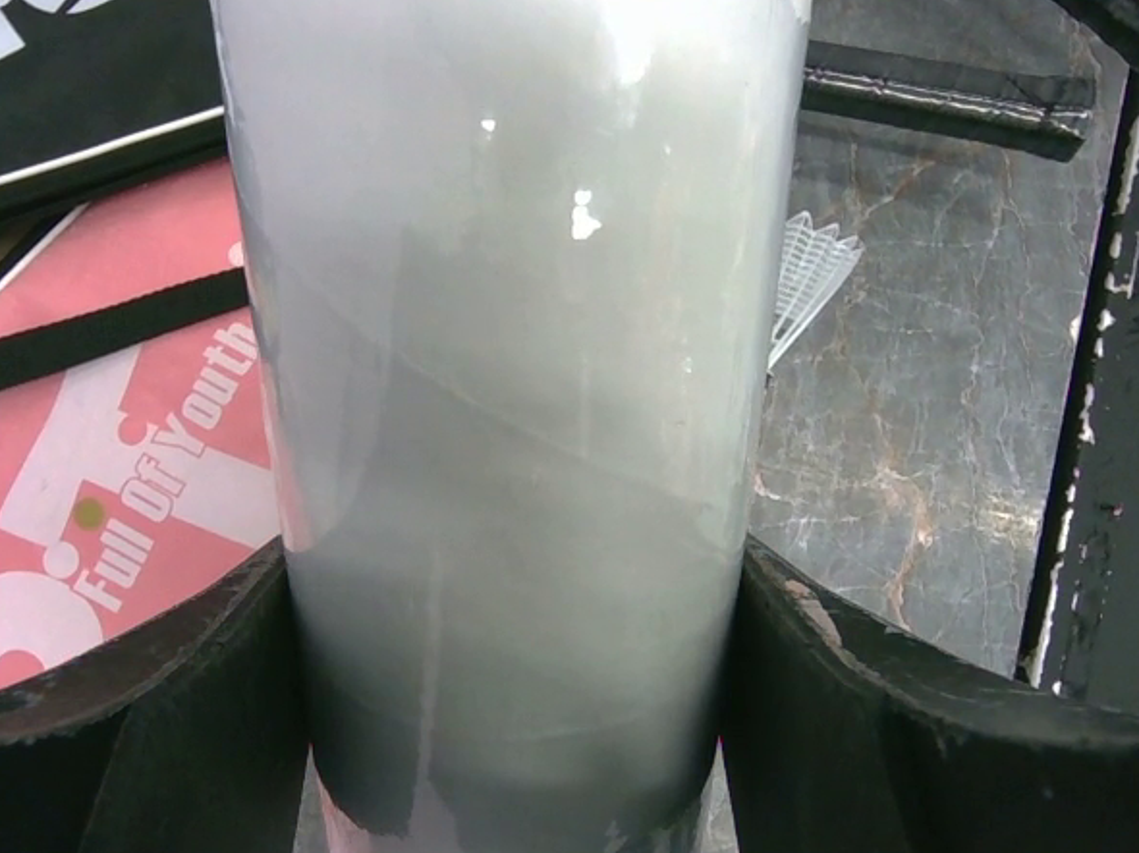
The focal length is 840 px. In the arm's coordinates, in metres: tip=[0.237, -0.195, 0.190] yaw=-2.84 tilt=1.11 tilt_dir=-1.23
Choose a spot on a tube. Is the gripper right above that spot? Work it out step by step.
Tube: pixel (512, 130)
Spot straight below the gripper: (517, 541)
Gap right in the picture ≈ 0.008 m
Gap up in the picture ≈ 0.025 m
Picture right, in the arm's axes = (cos(yaw), sin(yaw)) = (cos(-2.84), sin(-2.84)) = (-0.955, -0.297)
Picture up, in the arm's axes = (-sin(yaw), cos(yaw)) = (0.297, -0.955)
Move = gap right · picture right + gap up · picture up = 0.008 · (-0.955, -0.297) + 0.025 · (0.297, -0.955) = (0.000, -0.026) m
Goal = tip + move = (0.237, -0.195) + (0.000, -0.026) = (0.237, -0.221) m
Length of the move = √(0.000² + (-0.026)²) = 0.026 m
Lined up (within 0.02 m)? 0.026 ≥ 0.02, so no
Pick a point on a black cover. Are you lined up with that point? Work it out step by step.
Black cover: pixel (97, 76)
Spot straight below the gripper: (517, 541)
Gap right in the picture ≈ -0.171 m
Gap up in the picture ≈ 0.192 m
Picture right, in the arm's axes = (cos(yaw), sin(yaw)) = (cos(-2.84), sin(-2.84)) = (-0.955, -0.297)
Picture up, in the arm's axes = (-sin(yaw), cos(yaw)) = (0.297, -0.955)
Move = gap right · picture right + gap up · picture up = -0.171 · (-0.955, -0.297) + 0.192 · (0.297, -0.955) = (0.220, -0.133) m
Goal = tip + move = (0.237, -0.195) + (0.220, -0.133) = (0.457, -0.328) m
Length of the move = √(0.220² + (-0.133)²) = 0.257 m
Lined up (within 0.02 m)? 0.257 ≥ 0.02, so no
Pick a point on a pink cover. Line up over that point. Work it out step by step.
Pink cover: pixel (29, 520)
Spot straight below the gripper: (517, 541)
Gap right in the picture ≈ -0.187 m
Gap up in the picture ≈ 0.024 m
Picture right, in the arm's axes = (cos(yaw), sin(yaw)) = (cos(-2.84), sin(-2.84)) = (-0.955, -0.297)
Picture up, in the arm's axes = (-sin(yaw), cos(yaw)) = (0.297, -0.955)
Move = gap right · picture right + gap up · picture up = -0.187 · (-0.955, -0.297) + 0.024 · (0.297, -0.955) = (0.186, 0.033) m
Goal = tip + move = (0.237, -0.195) + (0.186, 0.033) = (0.423, -0.162) m
Length of the move = √(0.186² + 0.033²) = 0.189 m
Lined up before the move (within 0.02 m)? 0.189 ≥ 0.02, so no
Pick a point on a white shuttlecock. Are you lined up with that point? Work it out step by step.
White shuttlecock: pixel (819, 255)
Spot straight below the gripper: (517, 541)
Gap right in the picture ≈ 0.110 m
Gap up in the picture ≈ 0.134 m
Picture right, in the arm's axes = (cos(yaw), sin(yaw)) = (cos(-2.84), sin(-2.84)) = (-0.955, -0.297)
Picture up, in the arm's axes = (-sin(yaw), cos(yaw)) = (0.297, -0.955)
Move = gap right · picture right + gap up · picture up = 0.110 · (-0.955, -0.297) + 0.134 · (0.297, -0.955) = (-0.065, -0.161) m
Goal = tip + move = (0.237, -0.195) + (-0.065, -0.161) = (0.172, -0.356) m
Length of the move = √((-0.065)² + (-0.161)²) = 0.174 m
Lined up (within 0.02 m)? 0.174 ≥ 0.02, so no
